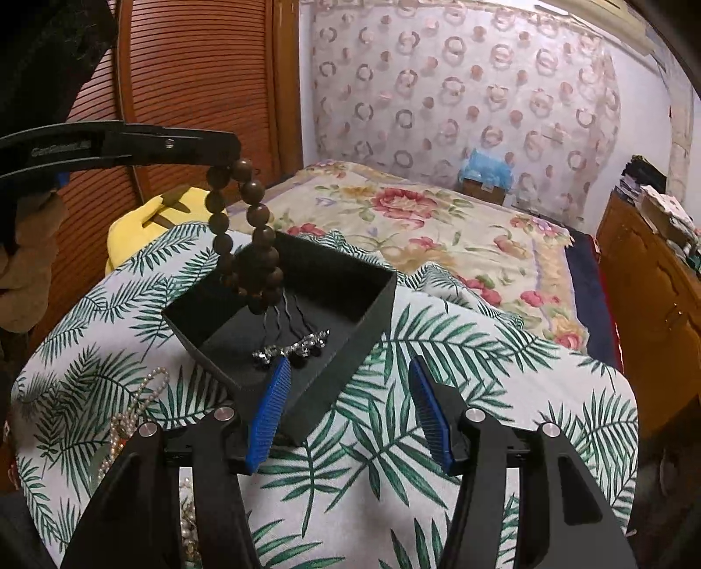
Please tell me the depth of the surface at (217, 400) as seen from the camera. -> 17.6 cm
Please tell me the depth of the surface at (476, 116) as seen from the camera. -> 137.1 cm
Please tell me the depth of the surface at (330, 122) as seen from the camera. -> 183.5 cm
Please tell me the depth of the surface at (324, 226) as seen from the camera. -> 89.5 cm
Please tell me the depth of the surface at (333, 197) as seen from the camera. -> 106.0 cm
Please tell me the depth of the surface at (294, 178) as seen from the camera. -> 119.4 cm
